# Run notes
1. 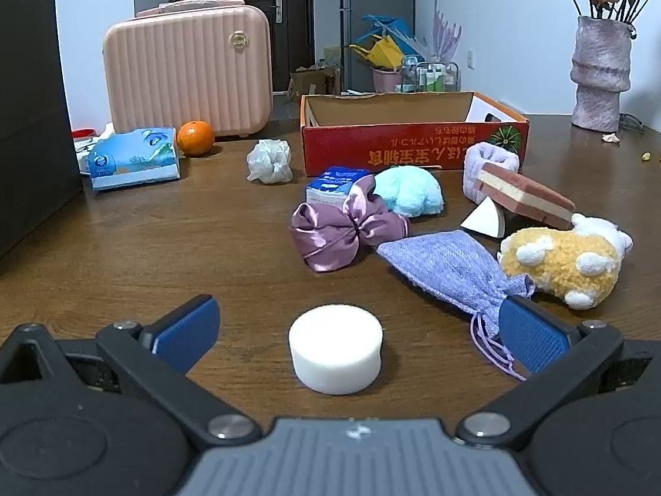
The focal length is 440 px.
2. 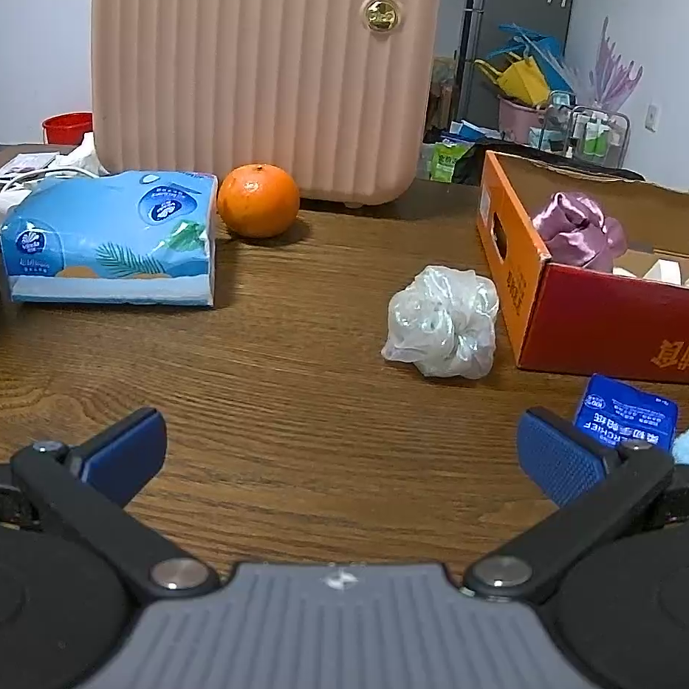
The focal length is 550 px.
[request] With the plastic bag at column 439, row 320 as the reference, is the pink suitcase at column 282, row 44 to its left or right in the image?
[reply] left
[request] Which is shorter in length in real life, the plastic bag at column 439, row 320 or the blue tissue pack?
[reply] plastic bag
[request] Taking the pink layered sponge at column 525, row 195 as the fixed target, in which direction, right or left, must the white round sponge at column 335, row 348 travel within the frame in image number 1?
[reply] right
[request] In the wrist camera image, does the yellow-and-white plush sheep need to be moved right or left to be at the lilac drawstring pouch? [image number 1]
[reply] left
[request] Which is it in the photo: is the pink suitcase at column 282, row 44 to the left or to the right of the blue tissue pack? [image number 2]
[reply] right
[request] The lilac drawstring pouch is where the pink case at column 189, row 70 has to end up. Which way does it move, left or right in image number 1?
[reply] right
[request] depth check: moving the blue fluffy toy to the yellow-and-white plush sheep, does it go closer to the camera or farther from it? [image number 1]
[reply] closer
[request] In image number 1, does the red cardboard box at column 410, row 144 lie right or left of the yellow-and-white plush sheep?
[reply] left
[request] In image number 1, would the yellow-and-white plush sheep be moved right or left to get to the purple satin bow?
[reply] left
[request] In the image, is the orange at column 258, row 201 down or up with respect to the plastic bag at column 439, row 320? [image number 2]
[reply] up
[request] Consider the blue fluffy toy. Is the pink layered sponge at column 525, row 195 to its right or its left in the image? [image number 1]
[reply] right
